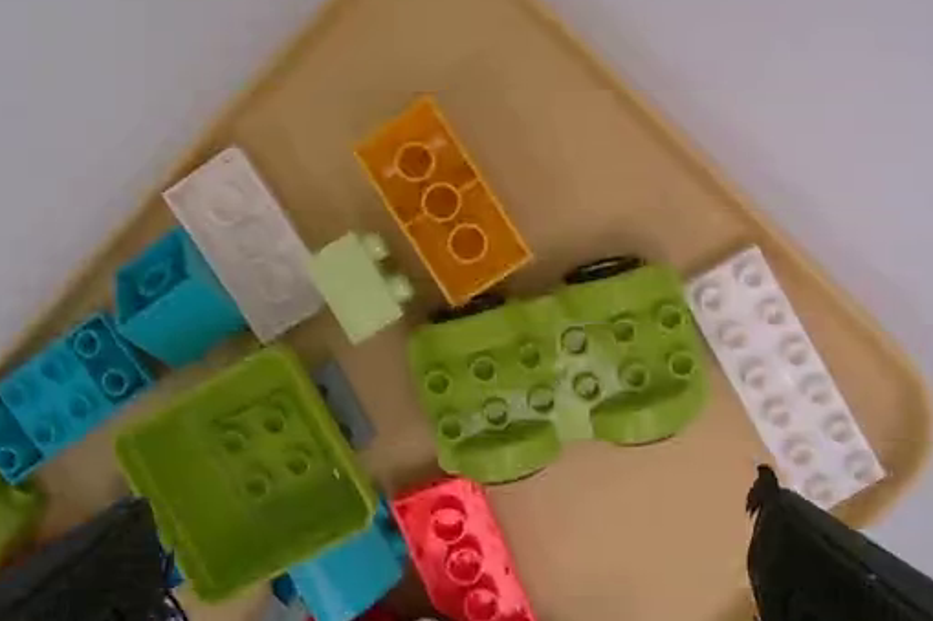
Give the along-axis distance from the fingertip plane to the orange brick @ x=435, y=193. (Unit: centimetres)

15.7

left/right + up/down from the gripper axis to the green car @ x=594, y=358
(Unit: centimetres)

right: 4.7, down: 5.9

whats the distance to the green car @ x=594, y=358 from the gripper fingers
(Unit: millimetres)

152

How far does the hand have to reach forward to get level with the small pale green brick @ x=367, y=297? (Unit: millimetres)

136

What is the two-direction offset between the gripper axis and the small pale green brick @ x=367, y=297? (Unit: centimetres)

left: 2.8, down: 3.7

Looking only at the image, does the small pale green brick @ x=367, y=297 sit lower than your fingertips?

no

